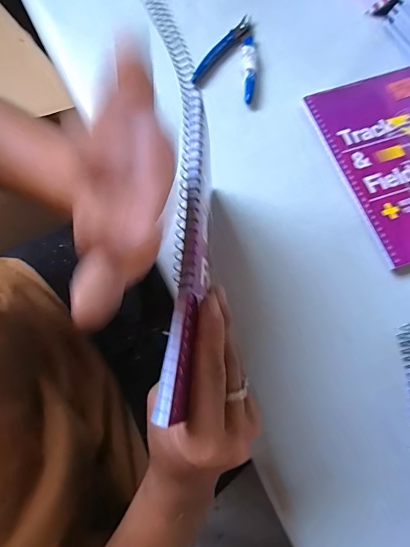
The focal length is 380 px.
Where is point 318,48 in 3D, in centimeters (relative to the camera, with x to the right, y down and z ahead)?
(13.3, -27.4, 43.1)

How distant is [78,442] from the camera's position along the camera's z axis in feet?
1.15

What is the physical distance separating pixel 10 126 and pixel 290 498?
0.35m

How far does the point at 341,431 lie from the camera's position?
34.6 centimetres

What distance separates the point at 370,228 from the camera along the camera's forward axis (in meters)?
0.38

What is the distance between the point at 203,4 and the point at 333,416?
0.47 m

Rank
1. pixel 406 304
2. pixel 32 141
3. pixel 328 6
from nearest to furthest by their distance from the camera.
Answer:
1. pixel 32 141
2. pixel 406 304
3. pixel 328 6

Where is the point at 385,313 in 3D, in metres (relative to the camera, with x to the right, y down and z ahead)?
(0.155, 0.026, 0.366)

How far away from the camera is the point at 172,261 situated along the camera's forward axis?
0.21 metres

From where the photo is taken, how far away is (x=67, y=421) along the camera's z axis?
13.66 inches

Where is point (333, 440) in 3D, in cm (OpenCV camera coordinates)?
(9.8, 12.4, 34.5)

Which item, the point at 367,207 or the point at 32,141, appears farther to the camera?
the point at 367,207

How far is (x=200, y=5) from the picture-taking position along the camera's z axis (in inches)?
16.81

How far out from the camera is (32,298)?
1.417ft

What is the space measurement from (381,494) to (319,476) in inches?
1.83

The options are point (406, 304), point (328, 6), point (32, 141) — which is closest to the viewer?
point (32, 141)

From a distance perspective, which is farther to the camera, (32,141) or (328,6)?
(328,6)

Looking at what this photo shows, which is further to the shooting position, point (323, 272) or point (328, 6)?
point (328, 6)

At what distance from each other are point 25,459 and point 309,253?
0.931 ft

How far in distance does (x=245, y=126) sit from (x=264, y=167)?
5.1 cm

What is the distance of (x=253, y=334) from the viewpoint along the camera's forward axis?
37.7 centimetres

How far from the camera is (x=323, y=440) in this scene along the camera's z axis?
345mm

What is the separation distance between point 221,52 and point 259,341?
320mm
